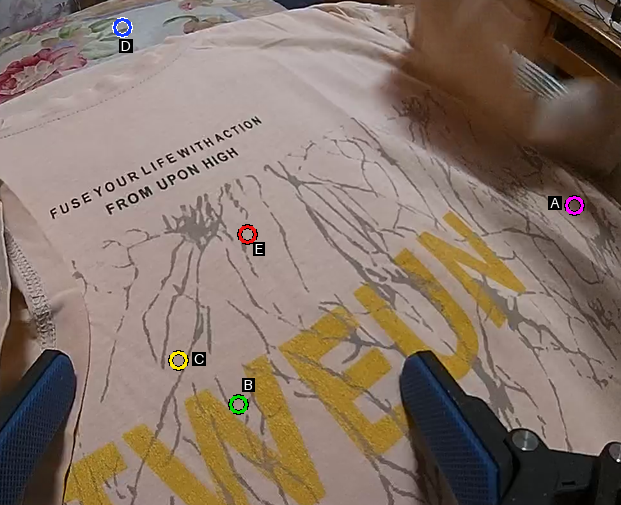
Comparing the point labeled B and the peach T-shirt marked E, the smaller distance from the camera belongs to the point labeled B.
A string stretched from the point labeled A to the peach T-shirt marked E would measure 178 mm.
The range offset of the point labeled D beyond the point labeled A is 643 mm.
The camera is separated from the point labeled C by 113 mm.
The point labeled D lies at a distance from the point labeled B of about 1061 mm.
